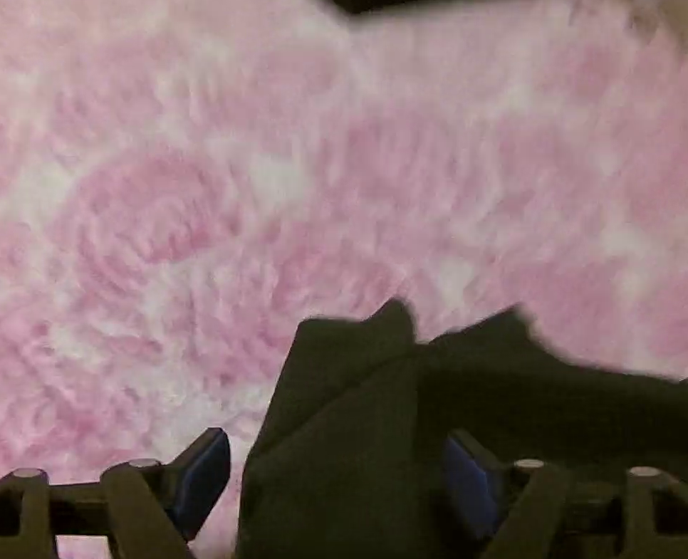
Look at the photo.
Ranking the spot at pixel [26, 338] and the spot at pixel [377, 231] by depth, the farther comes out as the spot at pixel [377, 231].
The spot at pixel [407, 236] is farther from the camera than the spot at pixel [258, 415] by 6.6 cm.
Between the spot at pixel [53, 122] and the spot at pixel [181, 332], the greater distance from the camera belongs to the spot at pixel [53, 122].
